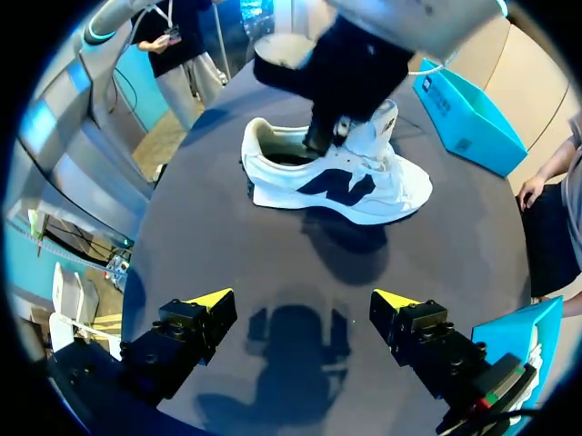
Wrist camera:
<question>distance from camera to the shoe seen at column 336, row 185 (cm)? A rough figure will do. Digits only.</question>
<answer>23</answer>
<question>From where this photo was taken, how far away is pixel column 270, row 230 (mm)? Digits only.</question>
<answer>275</answer>
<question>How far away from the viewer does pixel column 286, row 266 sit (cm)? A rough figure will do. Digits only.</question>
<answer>25</answer>
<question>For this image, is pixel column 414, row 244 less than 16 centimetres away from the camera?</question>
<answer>No</answer>
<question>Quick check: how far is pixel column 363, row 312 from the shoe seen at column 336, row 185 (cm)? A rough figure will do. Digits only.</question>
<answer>17</answer>
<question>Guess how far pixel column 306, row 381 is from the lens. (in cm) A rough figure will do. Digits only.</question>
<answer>19</answer>
